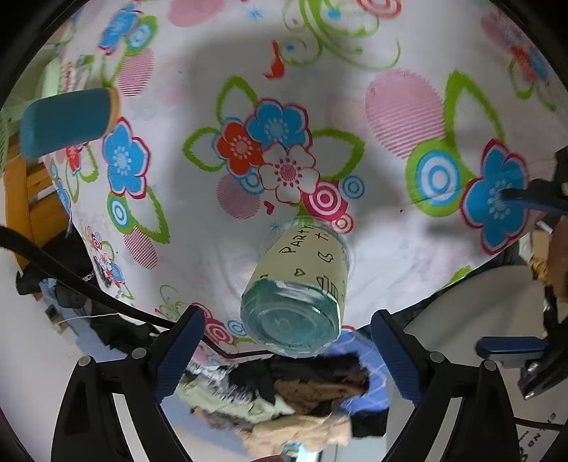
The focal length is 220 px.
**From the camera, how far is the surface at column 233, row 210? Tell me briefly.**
The depth is 16.8 centimeters.

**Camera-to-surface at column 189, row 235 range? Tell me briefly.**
It's about 19.2 centimeters away.

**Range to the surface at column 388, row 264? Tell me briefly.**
Looks like 15.9 centimeters.

